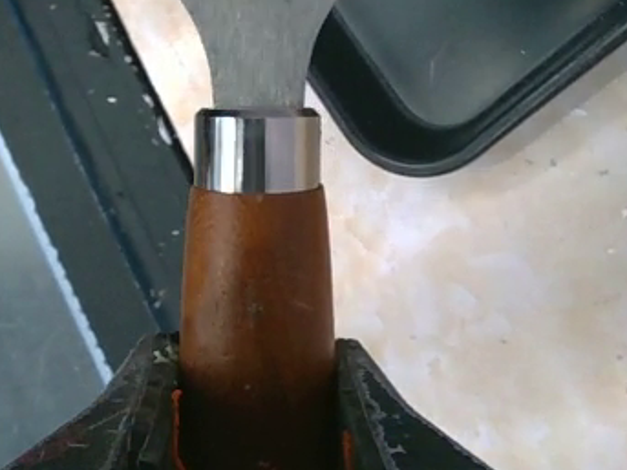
The photo places the spot at pixel [37, 363] at a depth of 19.2 in.
Going straight from the spot at pixel [450, 19] to the spot at pixel [105, 48] covers 7.6 in.
Measured in 3D, the distance from the spot at pixel [611, 207] to the spot at pixel [37, 363] is 14.1 in.
The distance from the camera to the spot at pixel [105, 48] comes out to 16.0 in.
The vector from the spot at pixel [11, 408] to the spot at pixel [99, 289] has a length of 5.5 in.
Relative to the spot at pixel [578, 227], the spot at pixel [99, 289] is further back by 6.0 in.
